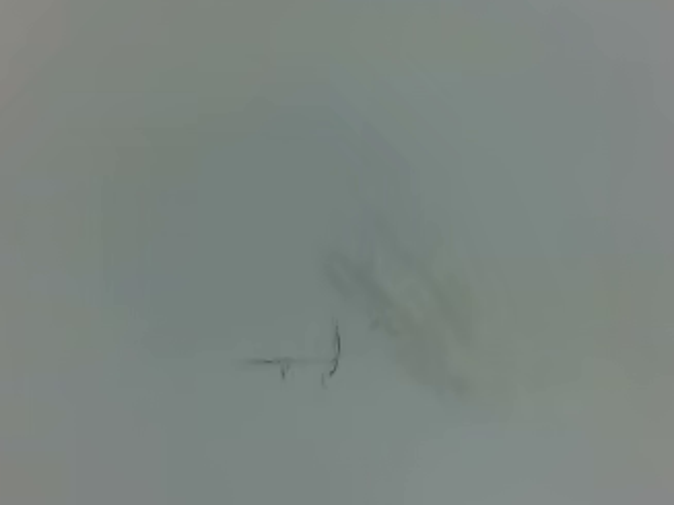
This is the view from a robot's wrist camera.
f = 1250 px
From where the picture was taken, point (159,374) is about 39.4cm away.
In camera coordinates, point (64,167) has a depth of 43.8cm.
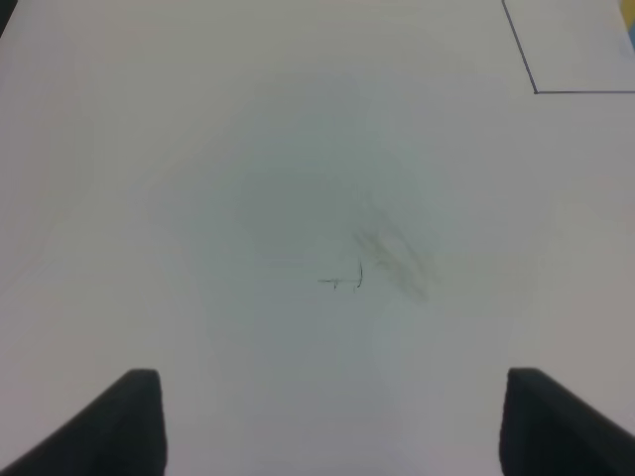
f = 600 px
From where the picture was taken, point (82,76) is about 50.8cm away.
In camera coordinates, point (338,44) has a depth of 53.6cm.
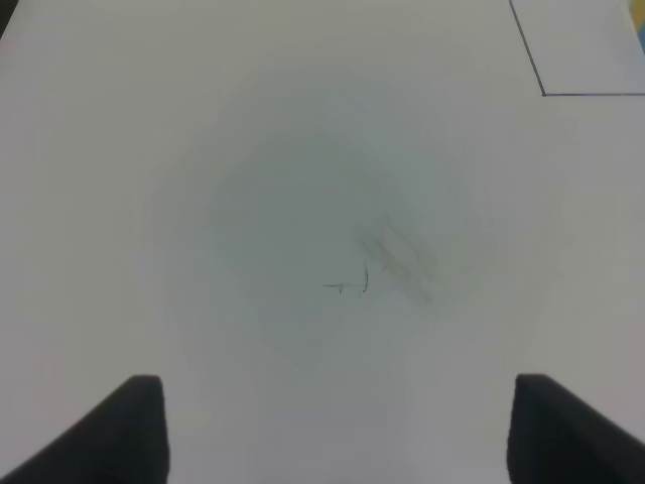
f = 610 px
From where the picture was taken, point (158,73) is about 51.2cm away.
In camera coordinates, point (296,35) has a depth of 54.3cm.
